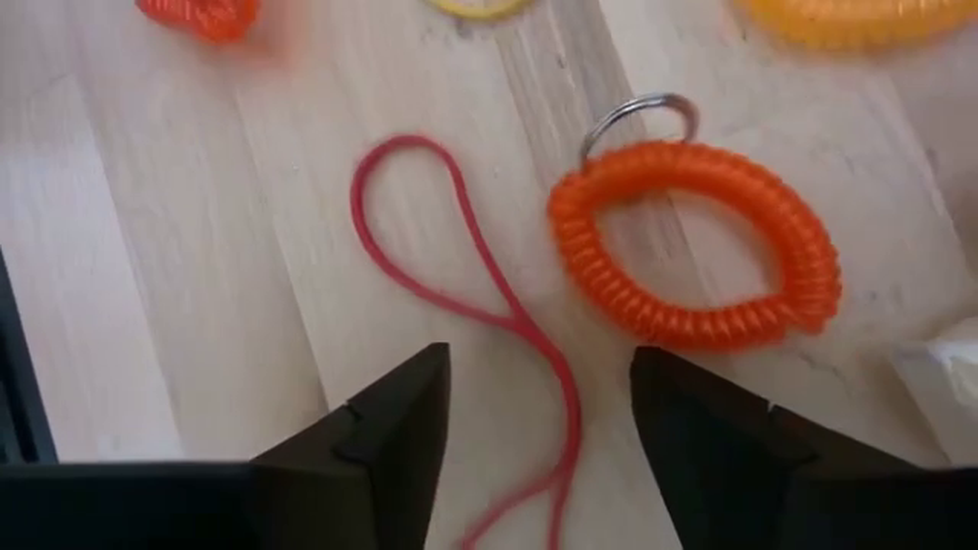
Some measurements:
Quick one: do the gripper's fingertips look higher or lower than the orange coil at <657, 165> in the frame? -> Lower
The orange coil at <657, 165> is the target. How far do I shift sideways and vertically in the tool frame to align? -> Right 2.3 cm, up 4.2 cm
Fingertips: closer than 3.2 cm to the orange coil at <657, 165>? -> No
